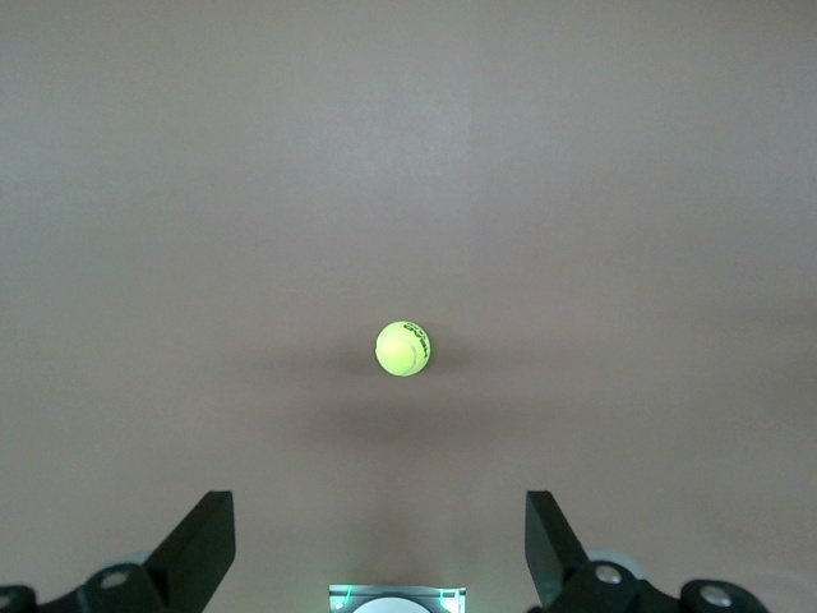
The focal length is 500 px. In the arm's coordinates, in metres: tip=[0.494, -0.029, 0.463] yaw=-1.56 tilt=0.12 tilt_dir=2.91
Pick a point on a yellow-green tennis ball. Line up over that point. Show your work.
Yellow-green tennis ball: at (404, 345)
Where the gripper would land: (415, 284)
Offset right in the image: about -0.013 m
Offset up in the image: about -0.063 m
Image right, in the arm's axes = (cos(yaw), sin(yaw)) = (cos(-1.56), sin(-1.56)) = (0.011, -1.000)
Image up, in the arm's axes = (-sin(yaw), cos(yaw)) = (1.000, 0.011)
Move = offset right * image right + offset up * image up = -0.013 * (0.011, -1.000) + (-0.063) * (1.000, 0.011) = (-0.063, 0.012) m
Goal = tip + move = (0.494, -0.029) + (-0.063, 0.012) = (0.431, -0.017) m
Distance to move = sqrt((-0.063)^2 + 0.012^2) = 0.064 m
Already lined up (within 0.02 m)? 0.064 >= 0.02, so no
